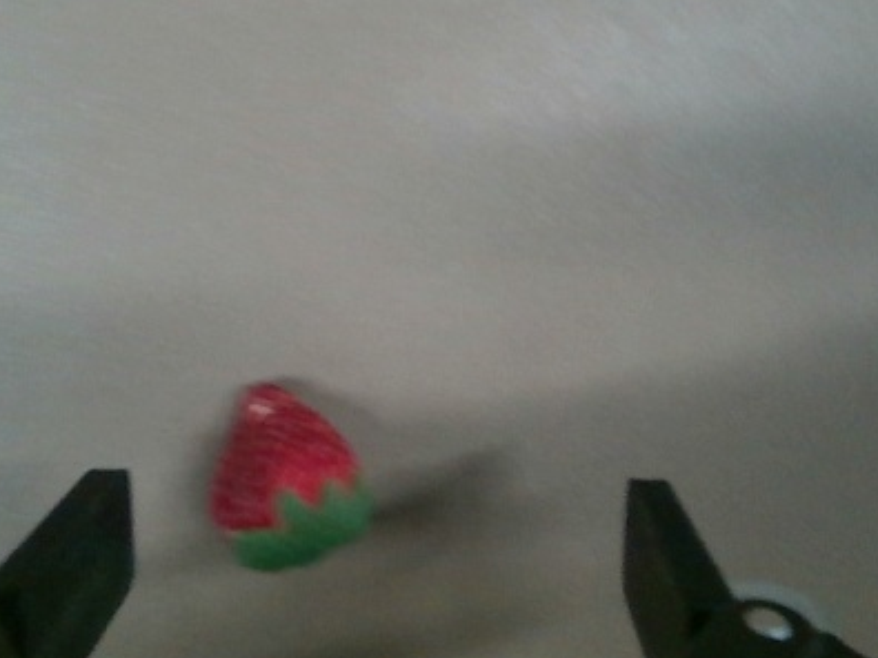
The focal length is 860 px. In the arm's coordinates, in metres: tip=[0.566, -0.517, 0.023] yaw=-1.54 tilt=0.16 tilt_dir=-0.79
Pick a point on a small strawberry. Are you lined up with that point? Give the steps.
Small strawberry: at (290, 503)
Where the gripper would land: (376, 508)
Gap right in the picture ≈ -0.017 m
Gap up in the picture ≈ 0.005 m
Picture right, in the arm's axes = (cos(yaw), sin(yaw)) = (cos(-1.54), sin(-1.54)) = (0.031, -1.000)
Picture up, in the arm's axes = (-sin(yaw), cos(yaw)) = (1.000, 0.031)
Move = gap right × picture right + gap up × picture up = -0.017 × (0.031, -1.000) + 0.005 × (1.000, 0.031) = (0.004, 0.017) m
Target = tip + move = (0.566, -0.517) + (0.004, 0.017) = (0.570, -0.500) m
Length of the move = √(0.004² + 0.017²) = 0.017 m
Lined up (within 0.02 m)? 0.017 < 0.02, so yes
